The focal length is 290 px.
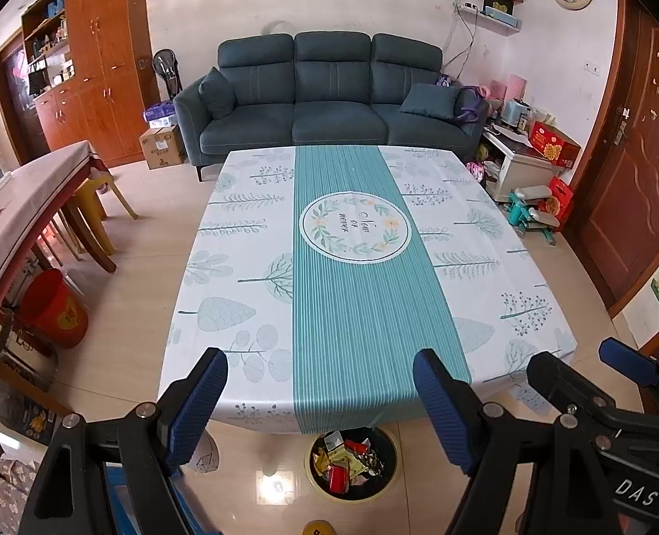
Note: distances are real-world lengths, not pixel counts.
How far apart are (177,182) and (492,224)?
94.50 inches

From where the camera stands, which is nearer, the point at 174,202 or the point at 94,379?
the point at 94,379

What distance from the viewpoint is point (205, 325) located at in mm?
441

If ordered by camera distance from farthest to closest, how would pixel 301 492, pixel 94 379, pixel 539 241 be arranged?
pixel 539 241, pixel 94 379, pixel 301 492

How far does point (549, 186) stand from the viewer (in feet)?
6.26

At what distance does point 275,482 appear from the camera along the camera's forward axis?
83.0 centimetres

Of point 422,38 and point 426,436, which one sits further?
point 422,38

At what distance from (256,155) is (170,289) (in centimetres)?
100.1

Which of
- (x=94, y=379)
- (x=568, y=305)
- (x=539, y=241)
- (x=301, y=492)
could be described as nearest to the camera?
(x=301, y=492)

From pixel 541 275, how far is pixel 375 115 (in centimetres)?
200.9

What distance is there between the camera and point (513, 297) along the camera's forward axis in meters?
0.48

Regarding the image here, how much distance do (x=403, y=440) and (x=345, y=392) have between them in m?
0.79

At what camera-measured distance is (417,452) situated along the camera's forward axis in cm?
89.6

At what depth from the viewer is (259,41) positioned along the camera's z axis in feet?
6.33

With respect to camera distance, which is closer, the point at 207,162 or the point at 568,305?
the point at 568,305

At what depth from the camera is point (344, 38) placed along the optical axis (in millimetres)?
1959

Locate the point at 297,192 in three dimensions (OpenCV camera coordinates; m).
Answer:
(-0.079, -0.186, 0.695)

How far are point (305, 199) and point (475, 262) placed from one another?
414mm

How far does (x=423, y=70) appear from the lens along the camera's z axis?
2129 mm

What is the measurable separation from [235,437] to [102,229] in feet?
5.23

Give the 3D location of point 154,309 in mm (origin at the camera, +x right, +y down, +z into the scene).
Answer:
(-943, 223, 1337)

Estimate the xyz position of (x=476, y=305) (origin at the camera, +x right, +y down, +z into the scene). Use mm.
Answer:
(269, 67, 475)

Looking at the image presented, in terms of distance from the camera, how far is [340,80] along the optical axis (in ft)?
7.12
